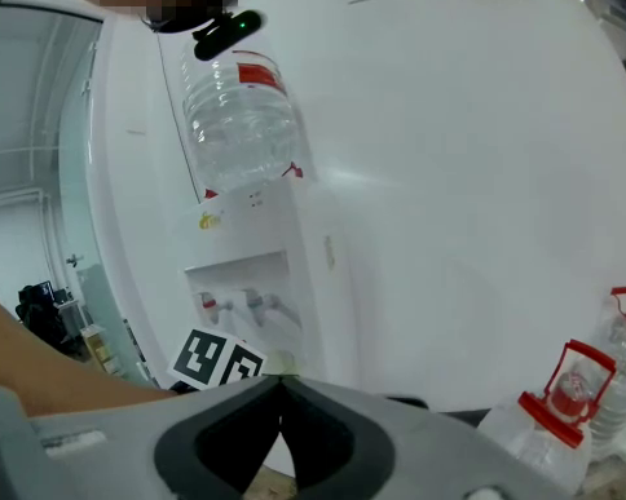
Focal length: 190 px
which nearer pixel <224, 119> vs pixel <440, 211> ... pixel <224, 119>
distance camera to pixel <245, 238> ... 276 mm
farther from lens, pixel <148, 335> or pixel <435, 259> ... pixel <148, 335>
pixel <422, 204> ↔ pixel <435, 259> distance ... 135 mm
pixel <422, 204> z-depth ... 453 mm
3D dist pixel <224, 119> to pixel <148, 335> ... 807 mm
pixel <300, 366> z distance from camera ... 319 mm
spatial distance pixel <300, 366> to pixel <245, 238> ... 249 mm
